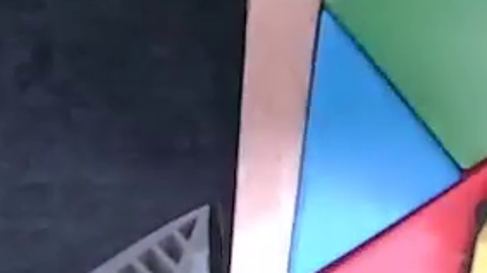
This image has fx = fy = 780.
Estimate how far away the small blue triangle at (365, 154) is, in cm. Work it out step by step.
True span ≈ 2.3 cm
Edges: (304, 147), (458, 166)
Span in the image = √((458 - 304)² + (166 - 147)²) = 155 px
Distance from the camera = focal length · true span / span in the image = 780 · 2.3 / 155 = 11.6 cm
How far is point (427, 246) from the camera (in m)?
0.12
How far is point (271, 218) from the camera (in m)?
0.12
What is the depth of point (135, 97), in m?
0.12
